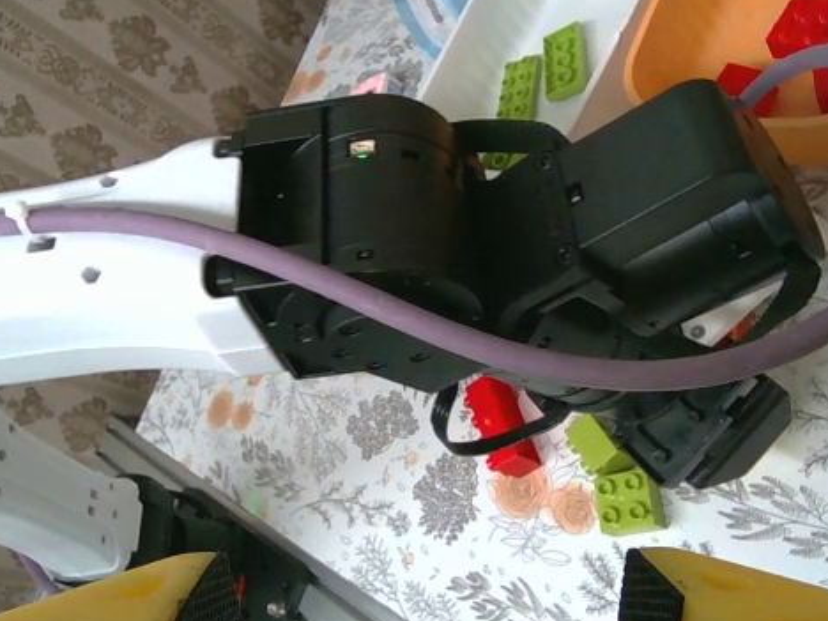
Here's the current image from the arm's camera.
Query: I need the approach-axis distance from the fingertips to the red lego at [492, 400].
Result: 31.4 centimetres
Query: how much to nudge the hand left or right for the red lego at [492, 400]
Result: 4.8 centimetres to the right
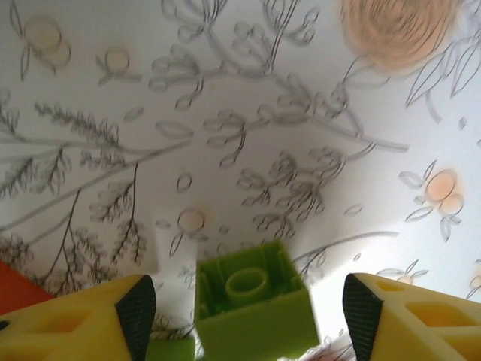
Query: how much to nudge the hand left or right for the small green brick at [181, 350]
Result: 2.5 centimetres to the left
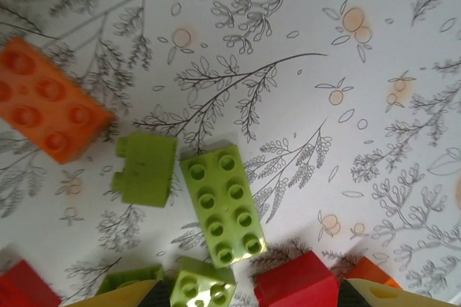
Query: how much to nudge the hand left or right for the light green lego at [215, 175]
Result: 1.9 centimetres to the left
